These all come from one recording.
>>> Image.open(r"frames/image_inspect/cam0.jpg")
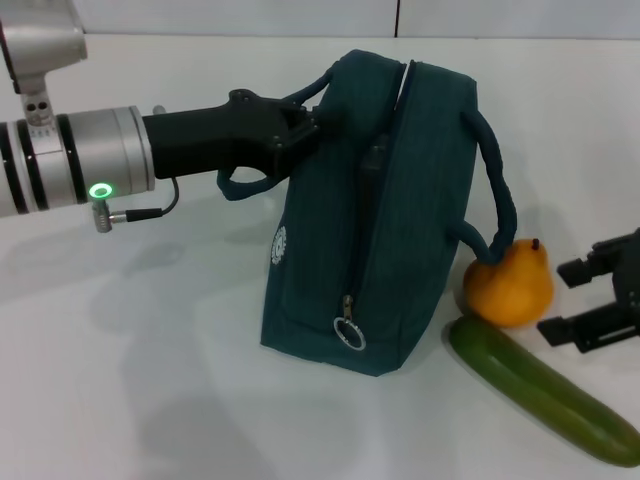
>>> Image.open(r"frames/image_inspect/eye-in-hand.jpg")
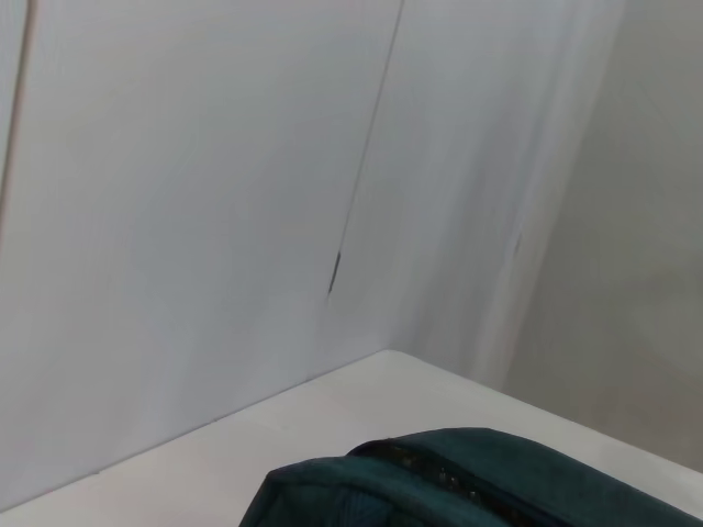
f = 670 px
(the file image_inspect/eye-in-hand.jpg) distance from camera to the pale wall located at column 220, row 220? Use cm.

48.6 cm

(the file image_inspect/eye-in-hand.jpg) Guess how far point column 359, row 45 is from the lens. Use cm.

57.1 cm

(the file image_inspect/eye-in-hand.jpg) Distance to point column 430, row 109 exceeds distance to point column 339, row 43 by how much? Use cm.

19.7 cm

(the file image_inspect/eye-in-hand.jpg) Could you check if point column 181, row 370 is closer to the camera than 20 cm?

no

